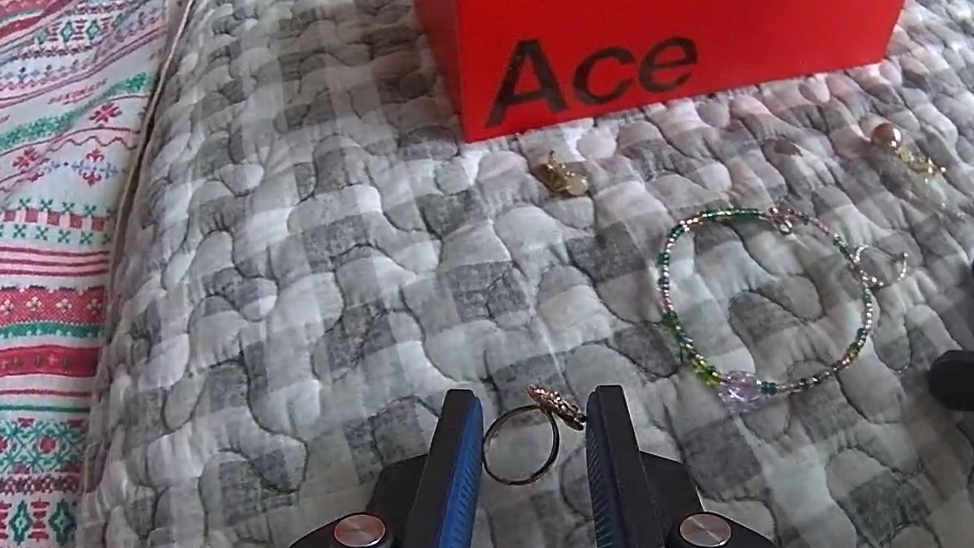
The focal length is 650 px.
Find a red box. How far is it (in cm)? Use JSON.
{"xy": [570, 41], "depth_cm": 18.6}
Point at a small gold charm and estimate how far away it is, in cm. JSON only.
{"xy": [561, 178], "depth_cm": 19.1}
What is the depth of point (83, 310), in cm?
22.1
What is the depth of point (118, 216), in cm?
23.4
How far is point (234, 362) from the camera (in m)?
0.154
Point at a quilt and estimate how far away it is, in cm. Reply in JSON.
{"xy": [323, 264], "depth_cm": 17.1}
